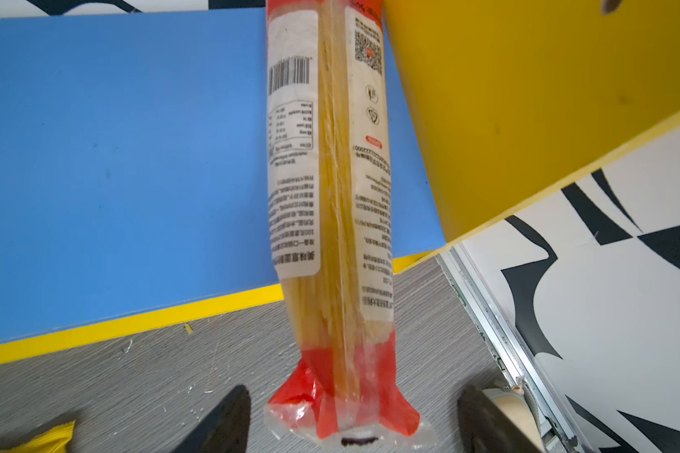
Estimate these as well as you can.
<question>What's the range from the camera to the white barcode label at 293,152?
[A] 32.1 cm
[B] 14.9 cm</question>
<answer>[B]</answer>
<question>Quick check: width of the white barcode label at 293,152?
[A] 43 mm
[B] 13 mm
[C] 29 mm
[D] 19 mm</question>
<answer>[C]</answer>
